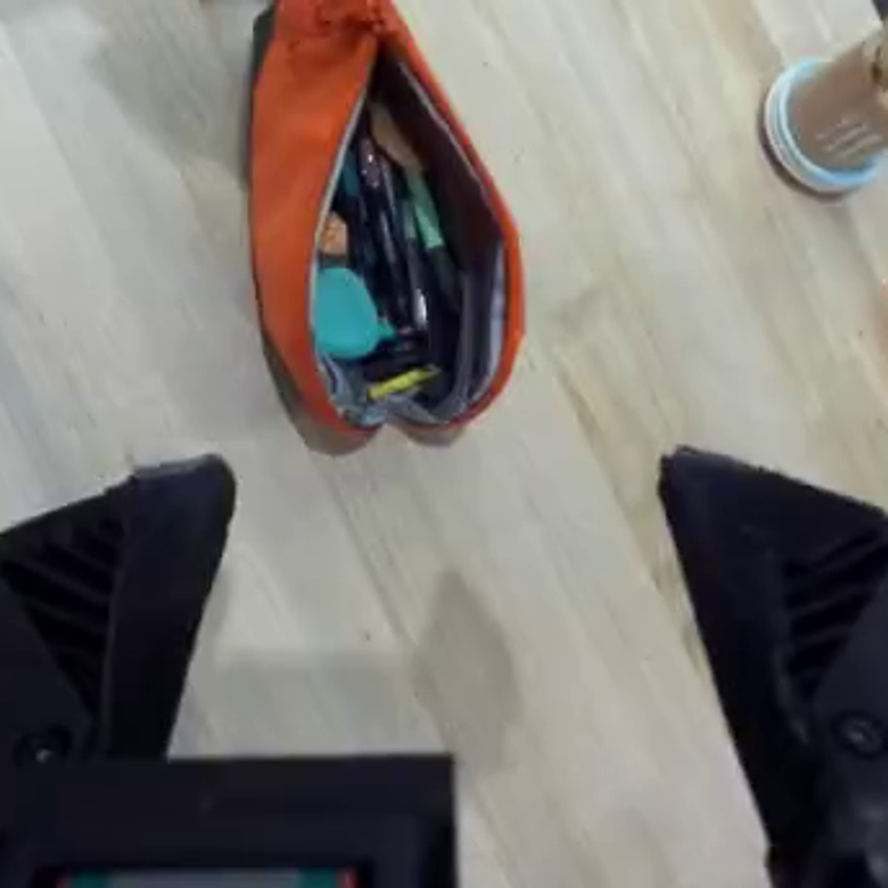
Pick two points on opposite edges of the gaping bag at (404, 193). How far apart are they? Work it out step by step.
Real size ≈ 10.7 cm
Endpoints: (250, 212), (493, 183)
Size in the image = √((493 - 250)² + (212 - 183)²) = 245 px
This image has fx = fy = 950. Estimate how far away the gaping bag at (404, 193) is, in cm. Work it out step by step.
Distance from the camera = focal length · real size / size in the image = 950 · 10.7 / 245 = 41.5 cm
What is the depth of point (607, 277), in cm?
51.6
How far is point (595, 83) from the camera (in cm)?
53.2
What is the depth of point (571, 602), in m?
0.482
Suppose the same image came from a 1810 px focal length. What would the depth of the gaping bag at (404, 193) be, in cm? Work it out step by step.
Distance from the camera = focal length · real size / size in the image = 1810 · 10.7 / 245 = 79.0 cm
